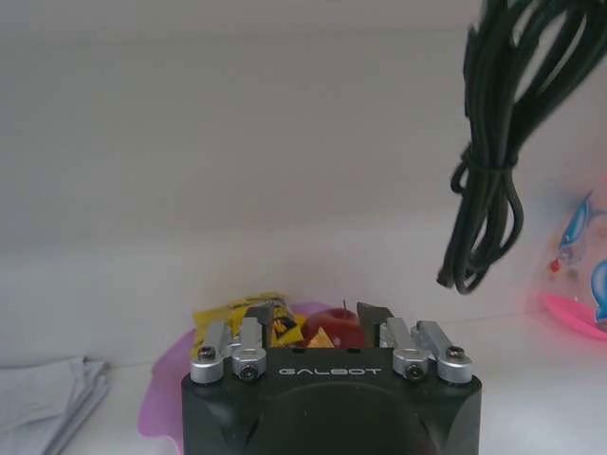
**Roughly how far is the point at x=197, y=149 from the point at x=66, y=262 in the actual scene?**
Around 198 millimeters

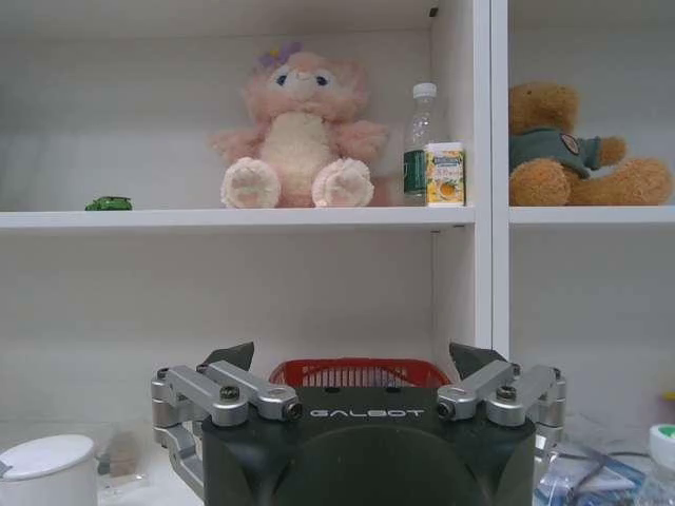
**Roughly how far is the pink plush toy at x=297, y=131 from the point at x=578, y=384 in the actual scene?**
Around 614 millimeters

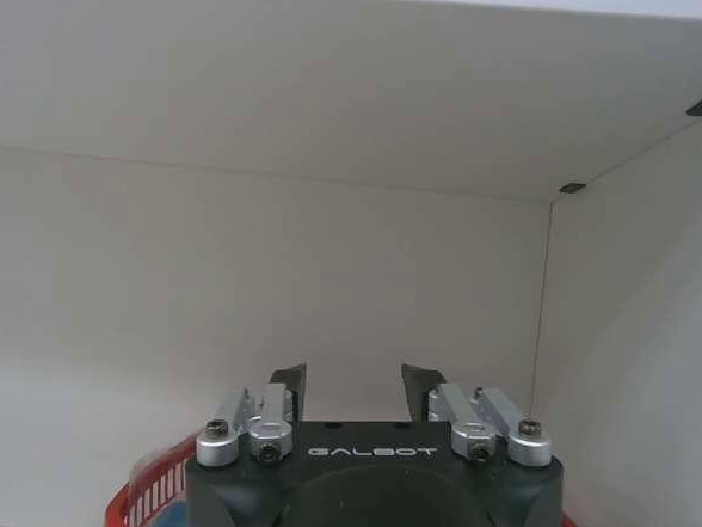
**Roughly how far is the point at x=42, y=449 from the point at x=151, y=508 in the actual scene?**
Around 214 millimeters

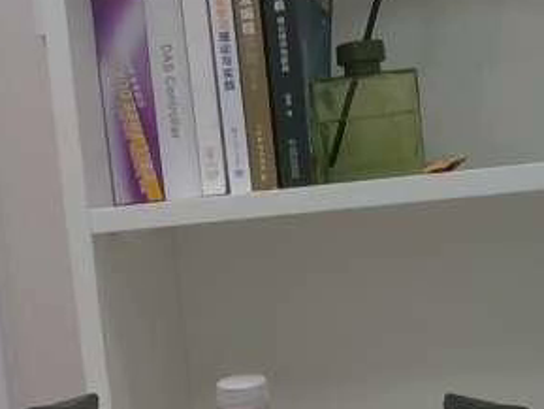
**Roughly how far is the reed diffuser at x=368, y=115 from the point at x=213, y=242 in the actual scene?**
Around 231 millimeters

